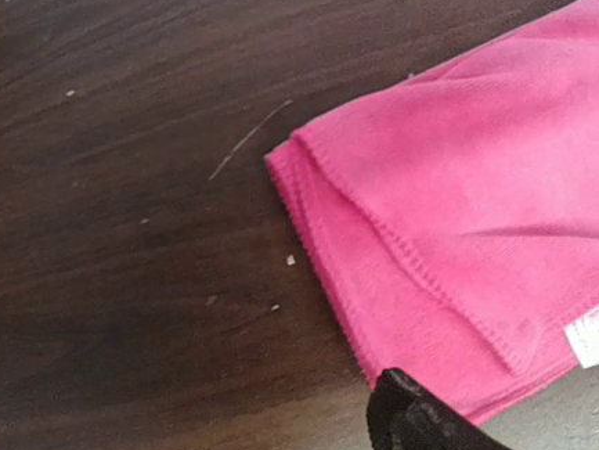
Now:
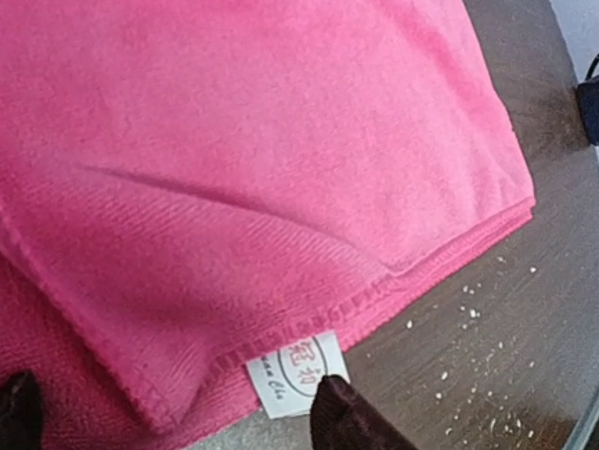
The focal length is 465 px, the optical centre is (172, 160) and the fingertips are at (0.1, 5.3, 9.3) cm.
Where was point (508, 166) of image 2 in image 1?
out of view
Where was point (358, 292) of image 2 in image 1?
out of view
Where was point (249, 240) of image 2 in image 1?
[554, 254]
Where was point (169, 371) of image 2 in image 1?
[520, 339]
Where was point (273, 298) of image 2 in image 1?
[573, 285]
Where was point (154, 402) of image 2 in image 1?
[512, 357]
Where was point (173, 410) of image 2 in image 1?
[523, 361]
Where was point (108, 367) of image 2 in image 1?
[488, 340]
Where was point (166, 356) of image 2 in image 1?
[518, 330]
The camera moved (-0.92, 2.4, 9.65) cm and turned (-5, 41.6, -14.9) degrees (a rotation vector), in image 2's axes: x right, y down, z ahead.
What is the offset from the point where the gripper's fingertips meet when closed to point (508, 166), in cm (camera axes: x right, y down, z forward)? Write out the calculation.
Match in image 1: out of view, so can't triangulate
Depth by eye: about 20.2 cm
Right of the camera: about 17.7 cm
Down from the camera: about 0.3 cm
From the fingertips = (right, down, depth) - fingertips = (17.7, 0.3, 20.2) - (0.1, 5.3, 9.3) = (17.6, -5.0, 10.9) cm
Between the fingers? no
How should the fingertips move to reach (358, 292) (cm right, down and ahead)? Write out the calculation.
Match in image 1: out of view, so can't triangulate
Depth by eye: about 11.4 cm
Right of the camera: about 5.0 cm
Down from the camera: about 3.5 cm
From the fingertips = (right, down, depth) - fingertips = (5.0, 3.5, 11.4) - (0.1, 5.3, 9.3) = (4.9, -1.8, 2.1) cm
Between the fingers? no
